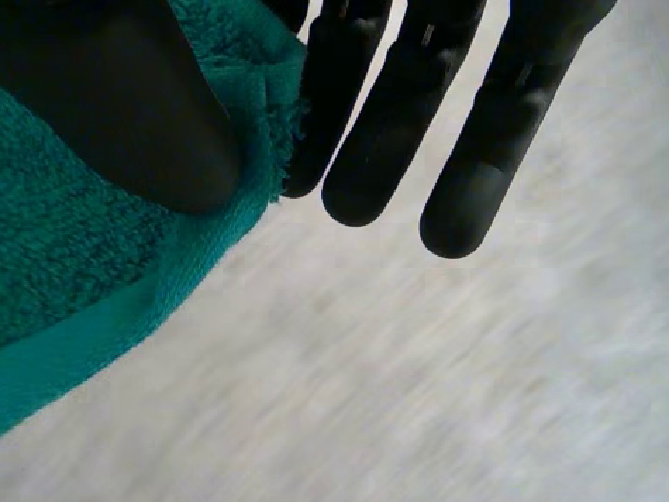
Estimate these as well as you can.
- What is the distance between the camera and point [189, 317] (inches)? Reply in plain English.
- The range from the camera to point [189, 317] is 21.2 in.
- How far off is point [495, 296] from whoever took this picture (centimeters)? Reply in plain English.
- The distance between the lens and point [495, 296] is 70.8 cm.
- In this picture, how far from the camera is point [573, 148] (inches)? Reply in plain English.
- Looking through the camera, point [573, 148] is about 32.1 in away.
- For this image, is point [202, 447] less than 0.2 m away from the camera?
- no
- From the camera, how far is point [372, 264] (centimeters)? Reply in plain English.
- Looking through the camera, point [372, 264] is about 63.8 cm away.
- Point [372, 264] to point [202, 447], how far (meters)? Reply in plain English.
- The actual distance between point [372, 264] and point [202, 447] is close to 0.267 m.
